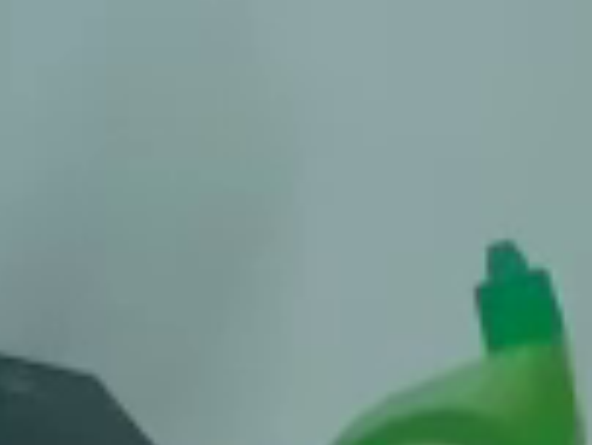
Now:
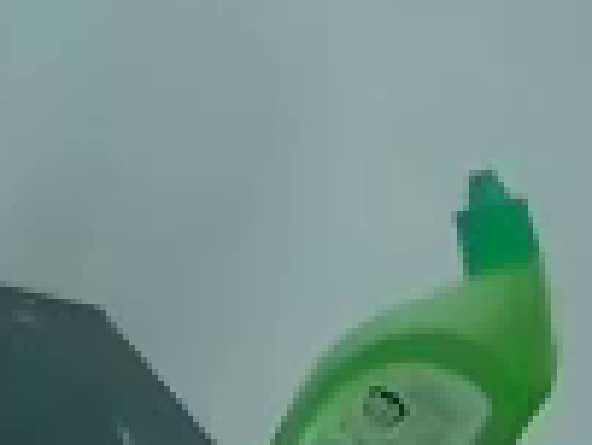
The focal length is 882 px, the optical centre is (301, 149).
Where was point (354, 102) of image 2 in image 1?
[352, 162]
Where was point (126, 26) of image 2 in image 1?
[120, 87]
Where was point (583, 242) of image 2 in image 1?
[583, 299]
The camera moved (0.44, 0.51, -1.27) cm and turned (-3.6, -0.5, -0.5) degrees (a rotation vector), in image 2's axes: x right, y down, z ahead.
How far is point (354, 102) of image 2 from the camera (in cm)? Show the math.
Same point in image 1: (352, 162)
Lens distortion: small
Corrected for the turn = (352, 162) rotated by (3.6, 0.5, 0.5) degrees = (360, 107)
Disparity in x = 360 - 354 = 6 px, too small to triangulate
Depth ≈ 78.3 cm
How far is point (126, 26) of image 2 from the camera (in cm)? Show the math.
Same point in image 1: (120, 87)
Lens distortion: small
Corrected for the turn = (120, 87) rotated by (3.6, 0.5, 0.5) degrees = (128, 30)
Disparity in y = 30 - 26 = 4 px, too small to triangulate
Depth ≈ 60.9 cm
